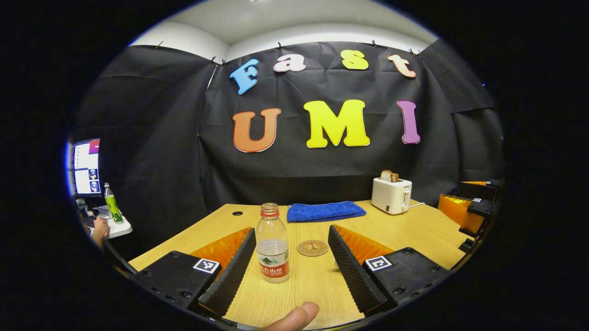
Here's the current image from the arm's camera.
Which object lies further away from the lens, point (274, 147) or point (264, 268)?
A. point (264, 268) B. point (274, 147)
B
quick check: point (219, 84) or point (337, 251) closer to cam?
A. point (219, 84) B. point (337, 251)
B
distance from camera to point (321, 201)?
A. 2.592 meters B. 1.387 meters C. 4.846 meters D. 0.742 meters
D
